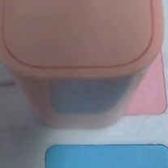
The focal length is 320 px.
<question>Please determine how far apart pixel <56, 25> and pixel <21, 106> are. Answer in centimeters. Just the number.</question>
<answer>4.3</answer>
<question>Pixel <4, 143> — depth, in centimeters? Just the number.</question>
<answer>8.6</answer>
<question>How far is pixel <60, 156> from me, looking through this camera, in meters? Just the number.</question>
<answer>0.086</answer>
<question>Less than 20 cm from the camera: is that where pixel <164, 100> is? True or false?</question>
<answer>True.</answer>
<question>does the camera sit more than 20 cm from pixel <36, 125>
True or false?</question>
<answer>False.</answer>
